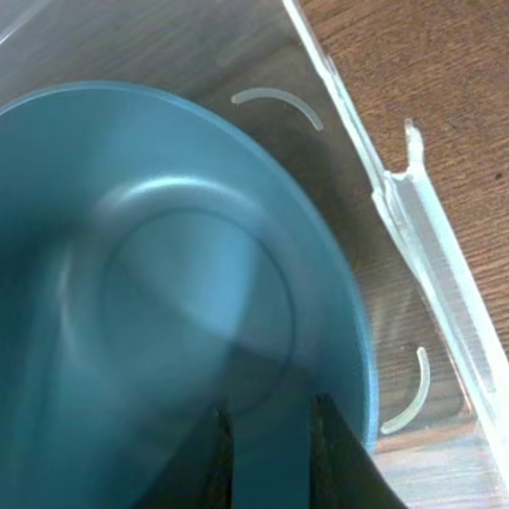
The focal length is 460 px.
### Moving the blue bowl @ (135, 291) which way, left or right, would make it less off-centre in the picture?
right

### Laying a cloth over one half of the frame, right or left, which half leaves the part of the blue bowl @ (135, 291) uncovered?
right

